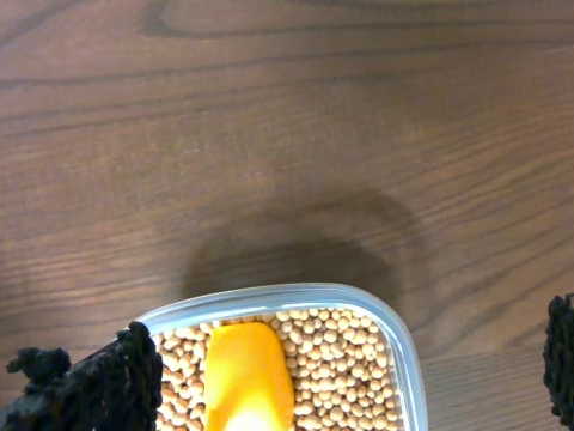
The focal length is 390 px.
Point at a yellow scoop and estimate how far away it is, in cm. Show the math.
Location: (249, 383)
Edges: (205, 377), (289, 377)
Span in the image = 289 - 205 = 84 px
Actual span ≈ 4.2 cm
Depth = focal length * actual span / span in the image = 390 * 4.2 / 84 = 19.5 cm
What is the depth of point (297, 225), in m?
0.258
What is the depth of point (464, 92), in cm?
25.7
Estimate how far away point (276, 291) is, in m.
0.192
